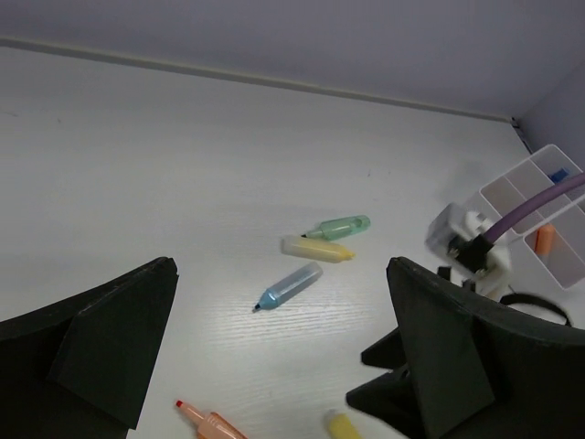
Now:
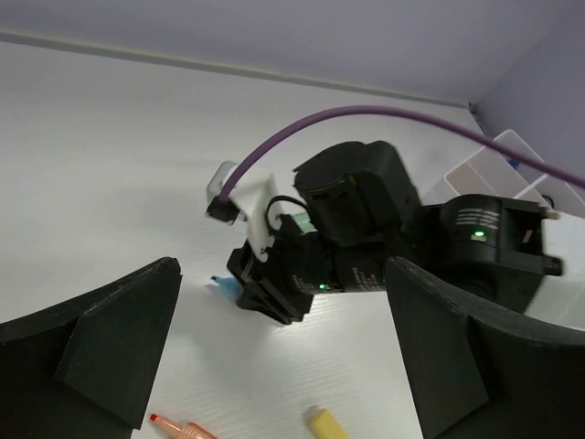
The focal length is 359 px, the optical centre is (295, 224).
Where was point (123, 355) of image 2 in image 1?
on the gripper
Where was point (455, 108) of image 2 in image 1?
[497, 122]
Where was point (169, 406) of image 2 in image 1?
[195, 395]
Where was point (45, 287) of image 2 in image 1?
[92, 276]
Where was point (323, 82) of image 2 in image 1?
[359, 95]
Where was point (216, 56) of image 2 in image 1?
[257, 70]
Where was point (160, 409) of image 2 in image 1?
[186, 397]
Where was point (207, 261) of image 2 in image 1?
[238, 261]
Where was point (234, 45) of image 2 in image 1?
[275, 59]
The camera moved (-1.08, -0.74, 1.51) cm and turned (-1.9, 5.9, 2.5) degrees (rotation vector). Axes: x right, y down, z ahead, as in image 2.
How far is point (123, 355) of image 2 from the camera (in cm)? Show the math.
In image 1: it moves with the camera, so can't triangulate
Depth ≈ 10.4 cm
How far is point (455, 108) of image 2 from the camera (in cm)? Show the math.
In image 1: (497, 122)
Lens distortion: small
Corrected for the turn = (497, 122) rotated by (1.9, -5.9, -2.5) degrees = (448, 107)
Shift in x = 448 - 455 = -7 px, too small to triangulate
Depth ≈ 84.8 cm
